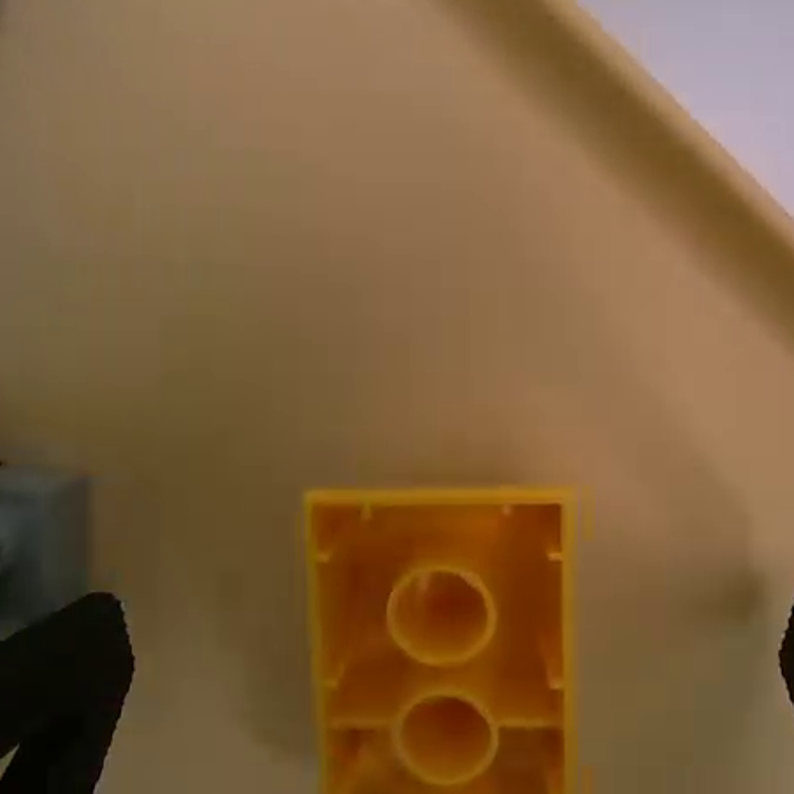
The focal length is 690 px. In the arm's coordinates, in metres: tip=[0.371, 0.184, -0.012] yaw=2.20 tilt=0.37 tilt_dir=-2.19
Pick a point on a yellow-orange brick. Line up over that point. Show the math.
Yellow-orange brick: at (441, 638)
Spot straight below the gripper: (459, 628)
Gap right in the image: about -0.002 m
Gap up in the image: about 0.000 m
Image right, in the arm's axes = (cos(yaw), sin(yaw)) = (cos(2.20), sin(2.20)) = (-0.589, 0.808)
Image up, in the arm's axes = (-sin(yaw), cos(yaw)) = (-0.808, -0.589)
Move = gap right * image right + gap up * image up = -0.002 * (-0.589, 0.808) + 0.000 * (-0.808, -0.589) = (0.001, -0.002) m
New position = tip + move = (0.371, 0.184) + (0.001, -0.002) = (0.372, 0.182) m
Distance to move = sqrt(0.001^2 + (-0.002)^2) = 0.002 m
Lined up before the move (within 0.02 m)? 0.002 < 0.02, so yes
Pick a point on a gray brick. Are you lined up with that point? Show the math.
Gray brick: at (18, 557)
Spot straight below the gripper: (459, 628)
Gap right in the image: about -0.067 m
Gap up in the image: about 0.007 m
Image right, in the arm's axes = (cos(yaw), sin(yaw)) = (cos(2.20), sin(2.20)) = (-0.589, 0.808)
Image up, in the arm's axes = (-sin(yaw), cos(yaw)) = (-0.808, -0.589)
Move = gap right * image right + gap up * image up = -0.067 * (-0.589, 0.808) + 0.007 * (-0.808, -0.589) = (0.034, -0.058) m
New position = tip + move = (0.371, 0.184) + (0.034, -0.058) = (0.405, 0.126) m
Distance to move = sqrt(0.034^2 + (-0.058)^2) = 0.067 m
Lined up (within 0.02 m)? 0.067 >= 0.02, so no
